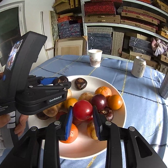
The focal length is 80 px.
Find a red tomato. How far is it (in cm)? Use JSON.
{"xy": [82, 110], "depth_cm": 10.7}
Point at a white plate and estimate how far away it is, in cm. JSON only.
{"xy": [85, 146], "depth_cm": 13.0}
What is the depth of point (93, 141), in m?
0.136
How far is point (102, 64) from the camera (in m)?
0.417
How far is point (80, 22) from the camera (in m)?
1.059
